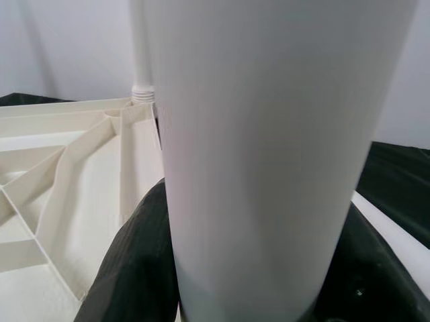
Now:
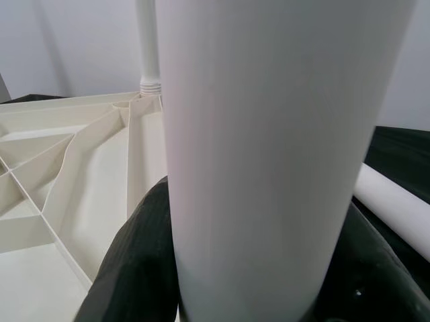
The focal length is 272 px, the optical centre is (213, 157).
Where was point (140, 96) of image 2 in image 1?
[131, 103]
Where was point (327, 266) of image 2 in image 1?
on the gripper
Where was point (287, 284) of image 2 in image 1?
out of view
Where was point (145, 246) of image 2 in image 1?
on the gripper
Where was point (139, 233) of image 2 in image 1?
on the gripper
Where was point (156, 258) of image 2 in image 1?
on the gripper
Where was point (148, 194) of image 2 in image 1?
on the gripper
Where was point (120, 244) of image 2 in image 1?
on the gripper
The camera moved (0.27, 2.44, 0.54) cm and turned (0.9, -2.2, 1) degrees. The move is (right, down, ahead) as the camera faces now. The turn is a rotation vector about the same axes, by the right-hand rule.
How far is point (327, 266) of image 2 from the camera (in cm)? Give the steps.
In image 1: it moves with the camera, so can't triangulate
Depth: about 5.8 cm
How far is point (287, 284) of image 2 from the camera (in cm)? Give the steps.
In image 1: out of view, so can't triangulate
Depth: about 5.4 cm
